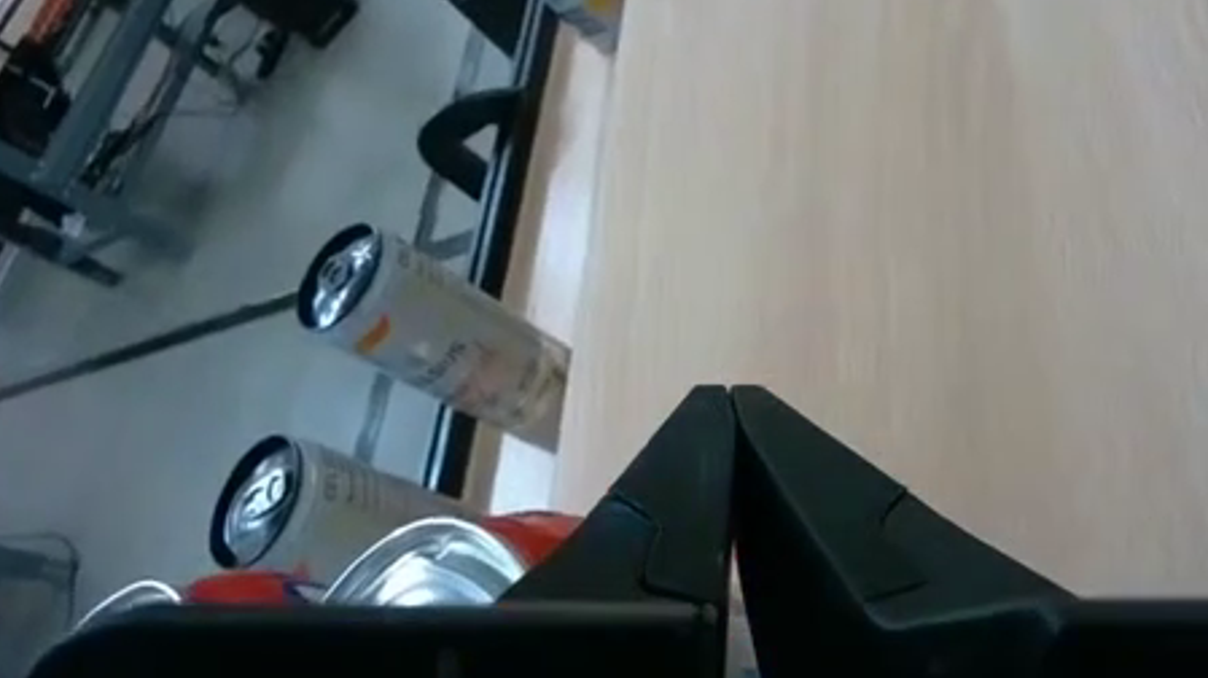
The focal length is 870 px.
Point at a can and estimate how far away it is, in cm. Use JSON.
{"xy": [388, 305], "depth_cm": 37.7}
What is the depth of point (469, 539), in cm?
10.4
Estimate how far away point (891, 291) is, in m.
0.23
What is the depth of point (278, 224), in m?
2.90
